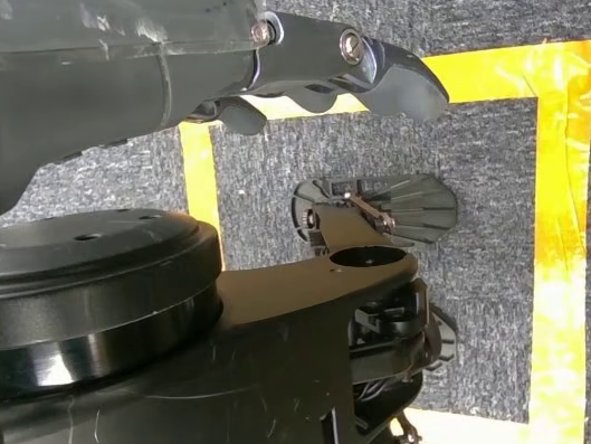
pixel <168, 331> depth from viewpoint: 16.5 cm
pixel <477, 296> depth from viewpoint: 62.7 cm
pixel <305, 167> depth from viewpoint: 70.4 cm
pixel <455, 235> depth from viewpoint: 62.2 cm
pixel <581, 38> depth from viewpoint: 51.3 cm
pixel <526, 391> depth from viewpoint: 62.6 cm
